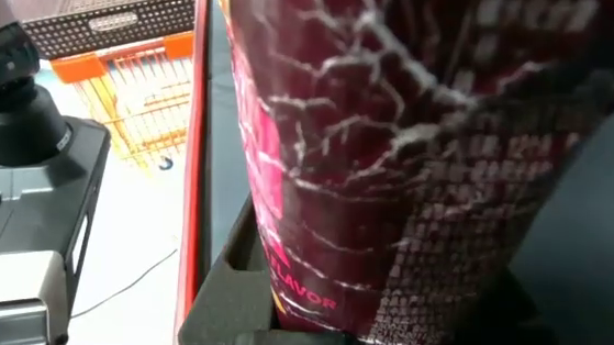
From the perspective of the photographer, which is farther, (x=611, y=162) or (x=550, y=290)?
(x=611, y=162)

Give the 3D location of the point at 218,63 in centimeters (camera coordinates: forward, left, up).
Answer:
(33.0, 8.1, 10.0)

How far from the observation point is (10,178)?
41.9 cm

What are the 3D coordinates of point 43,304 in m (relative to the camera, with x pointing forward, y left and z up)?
(0.247, 0.177, -0.089)

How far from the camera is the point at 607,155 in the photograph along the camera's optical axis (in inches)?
8.61

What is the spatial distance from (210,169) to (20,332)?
0.544 feet

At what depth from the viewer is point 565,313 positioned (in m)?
0.160

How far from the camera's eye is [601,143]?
228mm

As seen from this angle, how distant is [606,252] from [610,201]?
0.119 ft

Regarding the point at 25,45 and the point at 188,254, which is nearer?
the point at 188,254

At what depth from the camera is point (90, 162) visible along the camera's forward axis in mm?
453

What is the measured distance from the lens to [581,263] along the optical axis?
0.573 ft

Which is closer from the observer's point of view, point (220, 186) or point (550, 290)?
point (550, 290)

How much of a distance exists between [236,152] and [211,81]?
0.097 metres

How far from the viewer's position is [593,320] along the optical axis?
0.156 meters

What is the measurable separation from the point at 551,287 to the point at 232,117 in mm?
226

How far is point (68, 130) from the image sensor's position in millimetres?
471

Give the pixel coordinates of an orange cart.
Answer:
(136, 86)
